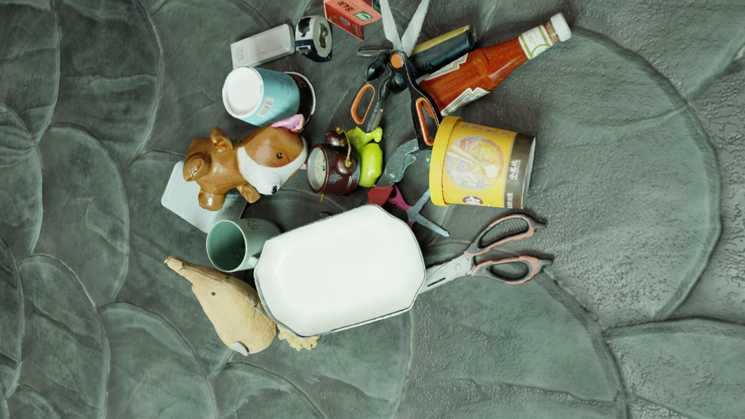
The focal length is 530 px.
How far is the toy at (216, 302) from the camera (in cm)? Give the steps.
Endpoints: (173, 256), (245, 355)
True size ≈ 19.6 cm
Size in the image = √((245 - 173)² + (355 - 256)²) = 122 px
Depth = focal length · true size / size in the image = 530 · 19.6 / 122 = 85.1 cm
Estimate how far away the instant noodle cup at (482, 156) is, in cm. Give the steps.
Endpoints: (430, 162), (533, 162)
True size ≈ 13.3 cm
Size in the image = 533 - 430 = 103 px
Depth = focal length · true size / size in the image = 530 · 13.3 / 103 = 68.4 cm
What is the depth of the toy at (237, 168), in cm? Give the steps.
Endpoints: (182, 174), (306, 155)
True size ≈ 19.4 cm
Size in the image = √((306 - 182)² + (174 - 155)²) = 125 px
Depth = focal length · true size / size in the image = 530 · 19.4 / 125 = 82.3 cm
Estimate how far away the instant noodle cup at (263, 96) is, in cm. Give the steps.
Endpoints: (222, 92), (315, 104)
True size ≈ 14.9 cm
Size in the image = √((315 - 222)² + (104 - 92)²) = 94 px
Depth = focal length · true size / size in the image = 530 · 14.9 / 94 = 84.0 cm
